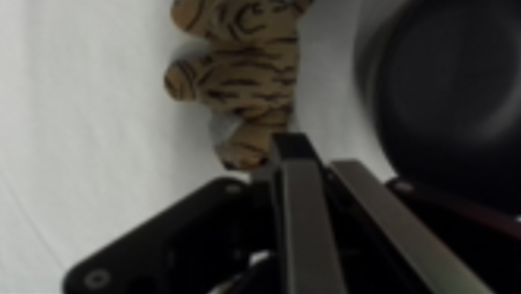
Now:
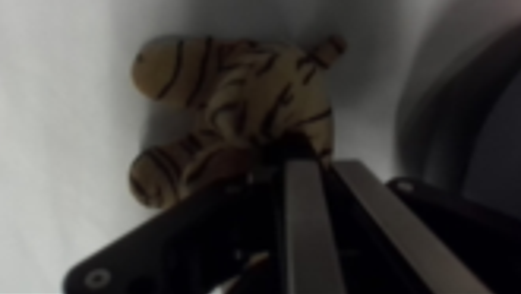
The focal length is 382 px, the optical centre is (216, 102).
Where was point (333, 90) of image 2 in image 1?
[307, 28]
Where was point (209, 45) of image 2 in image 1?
out of view
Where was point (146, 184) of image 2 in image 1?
[175, 82]
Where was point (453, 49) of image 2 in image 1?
[393, 1]
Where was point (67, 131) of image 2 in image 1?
[124, 51]
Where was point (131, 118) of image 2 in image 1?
[167, 44]
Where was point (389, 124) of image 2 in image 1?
[347, 55]
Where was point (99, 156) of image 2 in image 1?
[145, 70]
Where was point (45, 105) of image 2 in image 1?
[110, 33]
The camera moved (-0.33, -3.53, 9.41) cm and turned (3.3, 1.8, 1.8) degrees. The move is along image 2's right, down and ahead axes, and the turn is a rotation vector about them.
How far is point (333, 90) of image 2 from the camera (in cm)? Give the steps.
Same point in image 1: (307, 28)
Lens distortion: small
Without the rotation = (307, 28) rotated by (-3.3, -1.8, -1.8) degrees = (292, 48)
Disparity in y = 48 - 90 = -42 px
Pixels from centre = 48 - 102 = -54 px
Depth = (focal length * move down - pixels from centre * move ahead) / disparity = (382 * (-3.53) - (-54) * 9.41) / (-42) = (-1348.46 - (-508.14)) / (-42) = -840.32 / (-42) = 20.0 cm
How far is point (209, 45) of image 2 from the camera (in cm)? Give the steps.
Same point in image 1: out of view, so can't triangulate
Estimated depth ~ 17.8 cm
